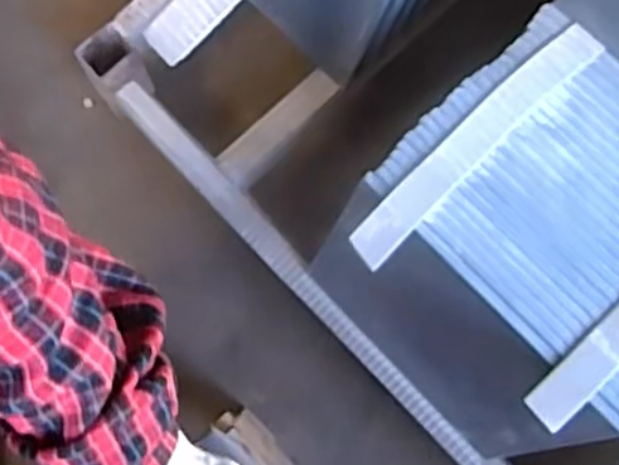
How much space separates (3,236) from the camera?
0.866 feet

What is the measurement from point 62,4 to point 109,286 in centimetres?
94.4

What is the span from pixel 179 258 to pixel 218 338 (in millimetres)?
137

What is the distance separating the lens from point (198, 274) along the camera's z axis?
1200 millimetres

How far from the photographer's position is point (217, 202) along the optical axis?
1012 mm

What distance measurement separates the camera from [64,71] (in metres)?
1.232

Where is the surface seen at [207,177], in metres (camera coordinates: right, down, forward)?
(-0.135, -0.073, 1.027)

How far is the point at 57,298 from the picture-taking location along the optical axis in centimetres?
31.0

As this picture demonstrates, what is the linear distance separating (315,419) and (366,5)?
55.5 cm

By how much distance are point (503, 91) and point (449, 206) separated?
119 mm

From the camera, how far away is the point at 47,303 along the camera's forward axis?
1.008ft

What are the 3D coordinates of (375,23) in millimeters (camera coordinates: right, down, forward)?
(74, -246, 941)

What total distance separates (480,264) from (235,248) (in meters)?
0.539

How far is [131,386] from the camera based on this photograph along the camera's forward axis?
0.372m

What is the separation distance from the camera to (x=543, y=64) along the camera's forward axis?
75.6 cm

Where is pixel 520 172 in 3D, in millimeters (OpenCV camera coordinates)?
(187, -56, 744)

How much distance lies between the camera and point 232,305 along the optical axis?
1.179m

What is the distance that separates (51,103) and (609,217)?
0.858 meters
